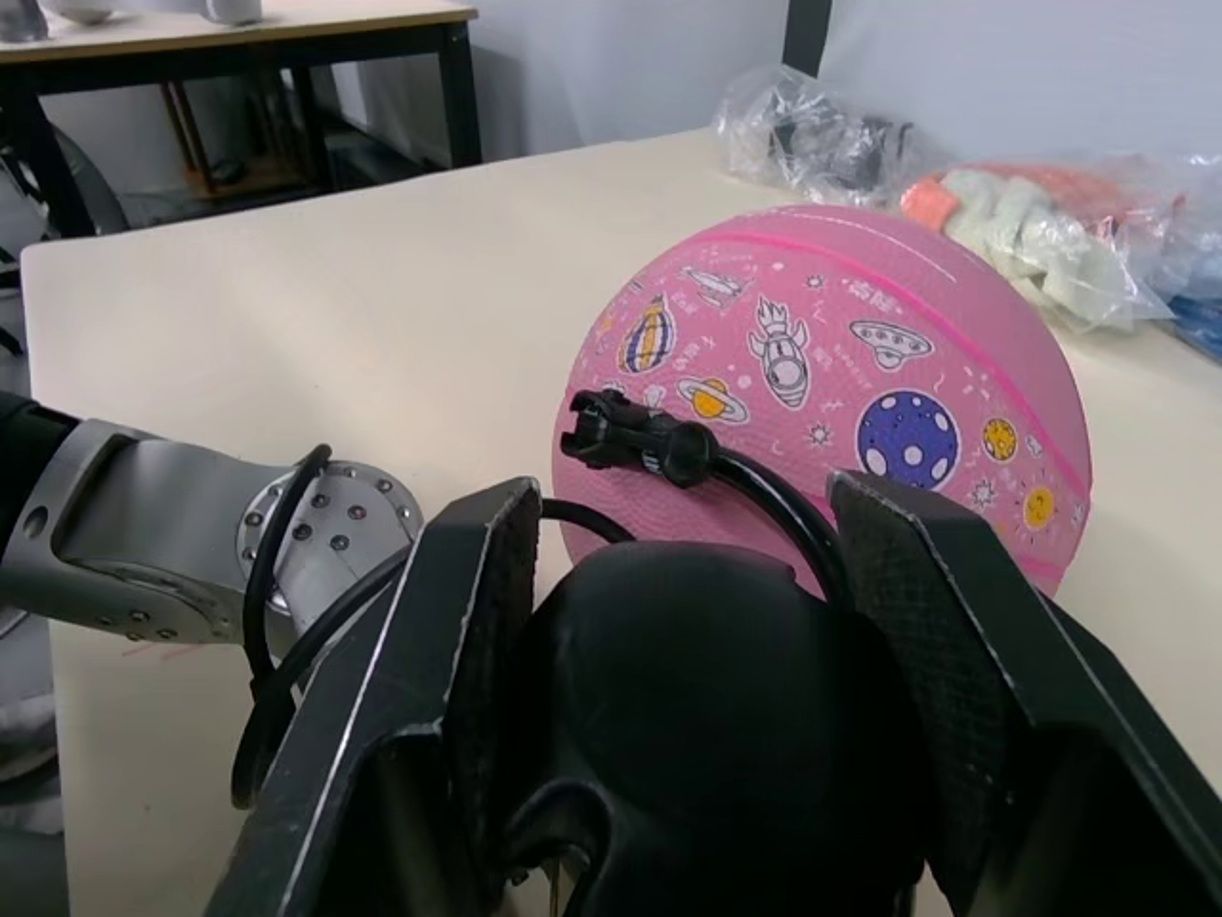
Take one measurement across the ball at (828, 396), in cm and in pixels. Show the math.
Real size: about 15.8 cm
Opposite edges: (595, 326), (1090, 475)
Apparent size = sqrt((1090 - 595)^2 + (475 - 326)^2) = 517 px
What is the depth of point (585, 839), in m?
0.061
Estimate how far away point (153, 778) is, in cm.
25.5
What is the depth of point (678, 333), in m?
0.207
